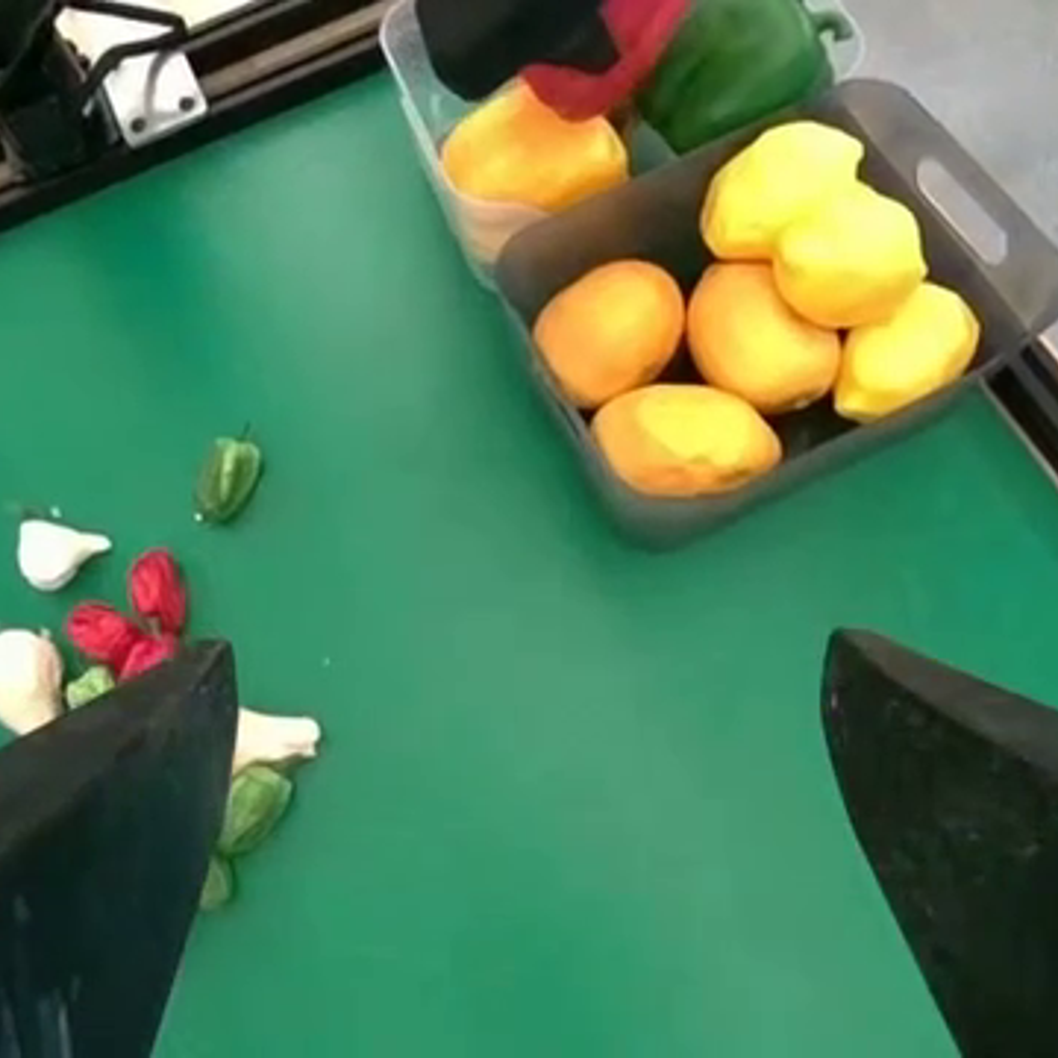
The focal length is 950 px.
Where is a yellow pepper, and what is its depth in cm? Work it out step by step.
Pixel: (521, 157)
Edges: (451, 132), (628, 163)
Size in pixels = sqrt((628 - 451)**2 + (163 - 132)**2) = 180 px
True size ~ 8.4 cm
Depth = focal length * true size / size in pixels = 950 * 8.4 / 180 = 44.3 cm
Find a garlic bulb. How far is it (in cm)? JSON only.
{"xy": [13, 674], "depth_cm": 42.0}
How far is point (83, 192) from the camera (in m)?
0.556
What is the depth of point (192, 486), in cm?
47.8
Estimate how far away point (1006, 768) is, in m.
0.073
